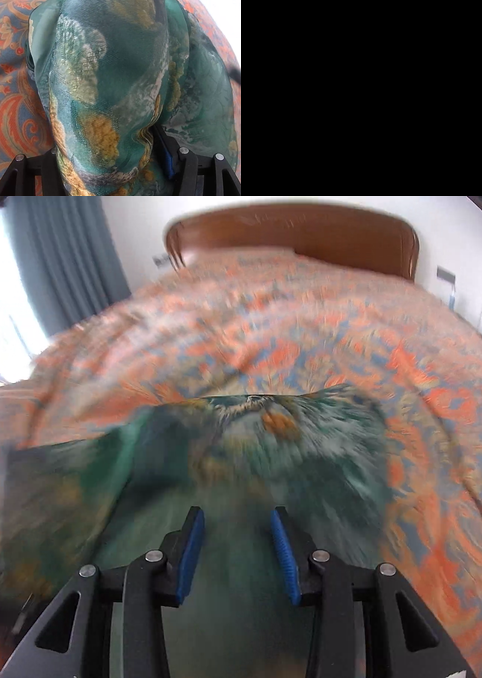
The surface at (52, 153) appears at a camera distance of seven centimetres.
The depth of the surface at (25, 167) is five centimetres.
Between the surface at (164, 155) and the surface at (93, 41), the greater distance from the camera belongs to the surface at (164, 155).
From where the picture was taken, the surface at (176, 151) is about eight centimetres away.
